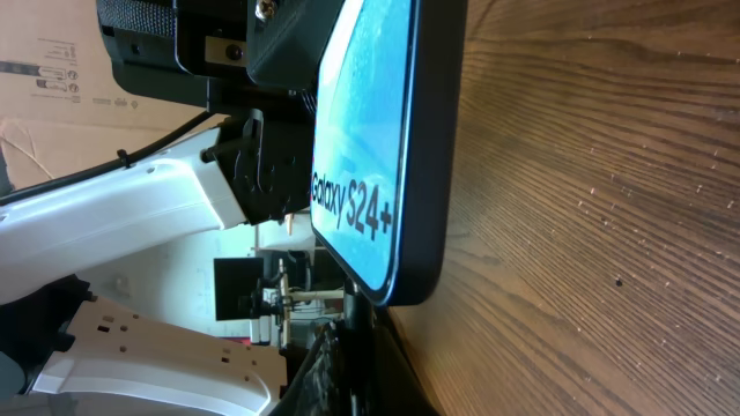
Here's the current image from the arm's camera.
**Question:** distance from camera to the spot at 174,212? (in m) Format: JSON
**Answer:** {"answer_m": 0.244}

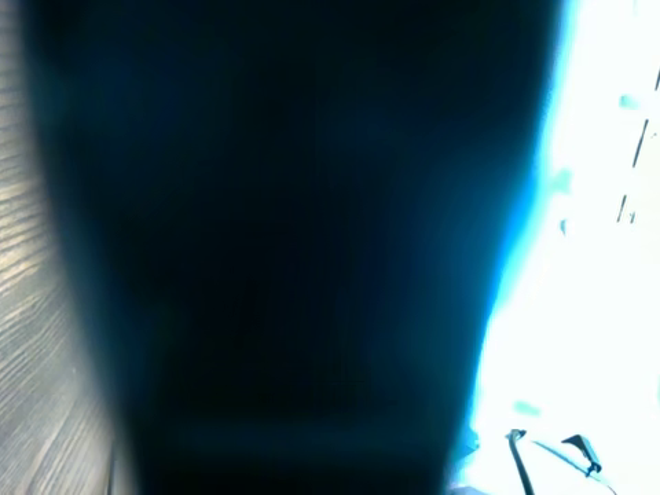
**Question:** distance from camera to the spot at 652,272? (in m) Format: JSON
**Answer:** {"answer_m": 1.025}

